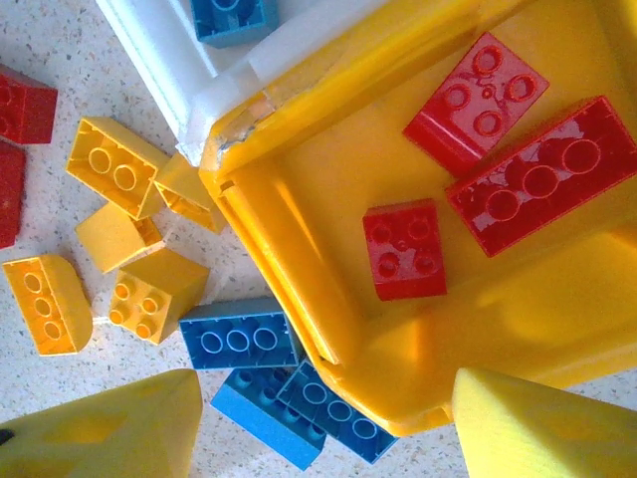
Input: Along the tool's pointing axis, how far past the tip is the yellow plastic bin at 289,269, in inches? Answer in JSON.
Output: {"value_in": 3.0}
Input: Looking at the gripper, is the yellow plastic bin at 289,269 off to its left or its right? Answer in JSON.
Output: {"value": "left"}
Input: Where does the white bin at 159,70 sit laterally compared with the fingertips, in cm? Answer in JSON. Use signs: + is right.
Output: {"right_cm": -6.6}
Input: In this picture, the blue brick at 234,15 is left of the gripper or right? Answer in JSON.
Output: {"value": "left"}
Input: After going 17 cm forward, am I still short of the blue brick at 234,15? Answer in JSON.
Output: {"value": false}
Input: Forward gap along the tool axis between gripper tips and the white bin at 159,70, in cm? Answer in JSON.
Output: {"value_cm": 10.0}
